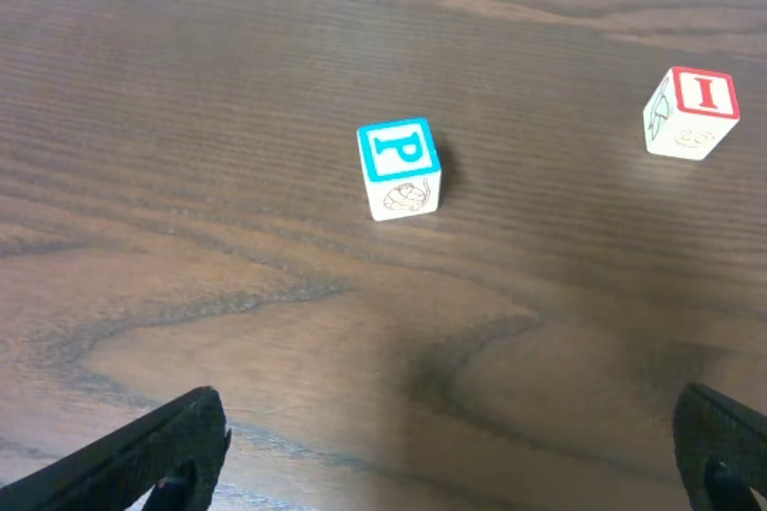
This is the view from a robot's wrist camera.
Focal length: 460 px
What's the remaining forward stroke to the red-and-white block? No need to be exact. 14 cm
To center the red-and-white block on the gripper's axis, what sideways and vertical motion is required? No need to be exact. Right 11 cm, then up 4 cm
